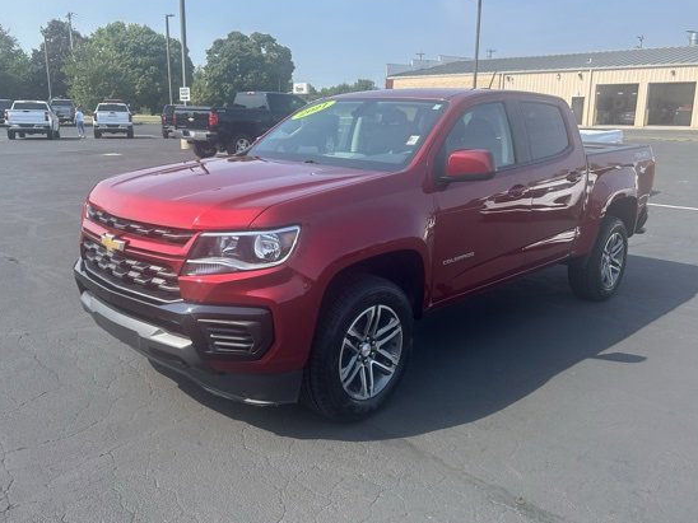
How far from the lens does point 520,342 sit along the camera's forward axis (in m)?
5.13

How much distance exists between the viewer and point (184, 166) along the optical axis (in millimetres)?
4471

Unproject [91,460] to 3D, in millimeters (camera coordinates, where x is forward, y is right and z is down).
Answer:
(3355, -1322, 1018)

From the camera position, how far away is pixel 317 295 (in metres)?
3.37

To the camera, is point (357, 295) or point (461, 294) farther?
point (461, 294)

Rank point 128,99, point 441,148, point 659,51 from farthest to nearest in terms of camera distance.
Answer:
point 128,99, point 659,51, point 441,148

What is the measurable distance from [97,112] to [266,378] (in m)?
31.6

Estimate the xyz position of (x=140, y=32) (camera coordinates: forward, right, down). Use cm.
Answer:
(7252, -2340, -2575)

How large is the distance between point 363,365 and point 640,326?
299 centimetres

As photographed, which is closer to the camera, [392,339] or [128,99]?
[392,339]

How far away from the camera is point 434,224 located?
4.08m

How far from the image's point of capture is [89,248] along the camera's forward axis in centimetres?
401

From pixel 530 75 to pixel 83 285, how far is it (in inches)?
2048

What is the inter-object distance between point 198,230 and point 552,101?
3670 millimetres

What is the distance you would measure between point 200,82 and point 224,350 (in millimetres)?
76054

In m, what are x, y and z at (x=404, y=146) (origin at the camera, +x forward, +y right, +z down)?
(4.30, 0.37, -0.76)

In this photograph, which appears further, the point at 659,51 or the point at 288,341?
the point at 659,51

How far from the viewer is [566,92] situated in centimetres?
5010

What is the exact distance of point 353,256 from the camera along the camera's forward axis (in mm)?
3534

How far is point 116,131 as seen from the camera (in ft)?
104

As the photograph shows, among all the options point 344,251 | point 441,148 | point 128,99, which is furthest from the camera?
point 128,99

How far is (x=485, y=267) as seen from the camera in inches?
184

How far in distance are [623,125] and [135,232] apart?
5032 cm
